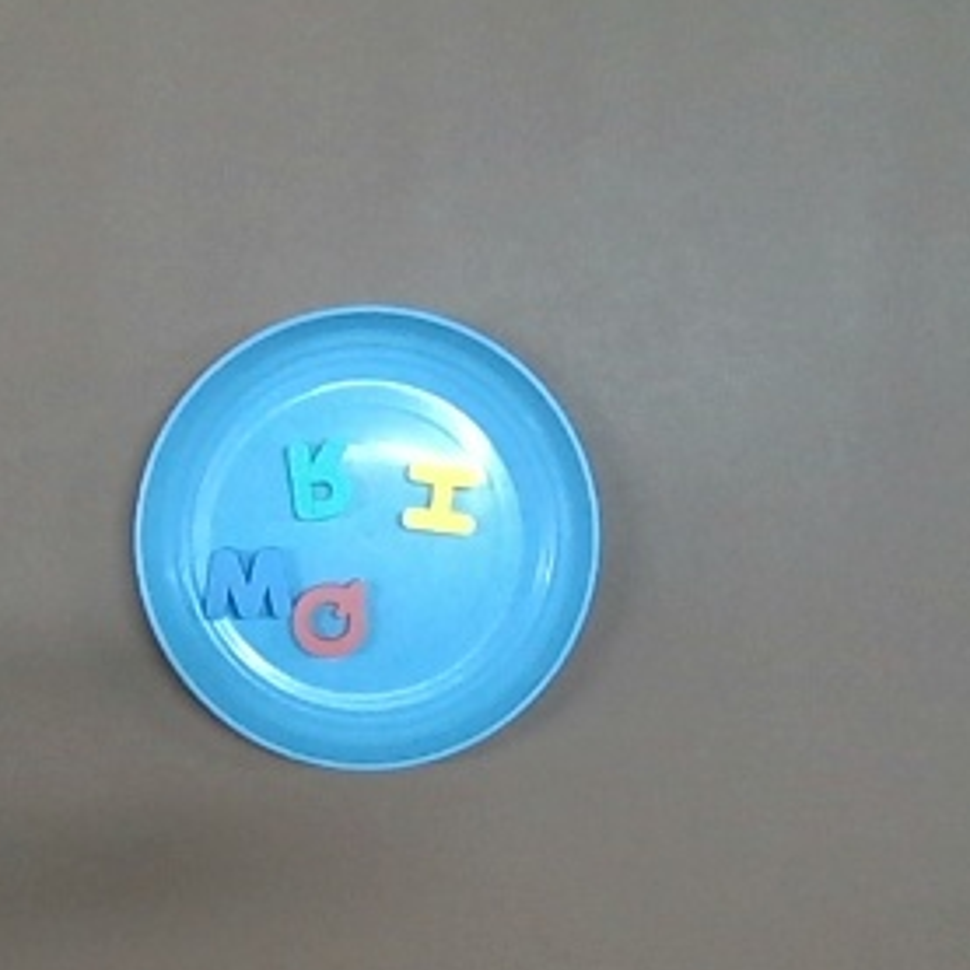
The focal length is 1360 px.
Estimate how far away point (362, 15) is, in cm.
57.6
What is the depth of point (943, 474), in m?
0.593
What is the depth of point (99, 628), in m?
0.608
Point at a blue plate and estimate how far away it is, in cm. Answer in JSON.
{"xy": [365, 509], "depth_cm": 59.5}
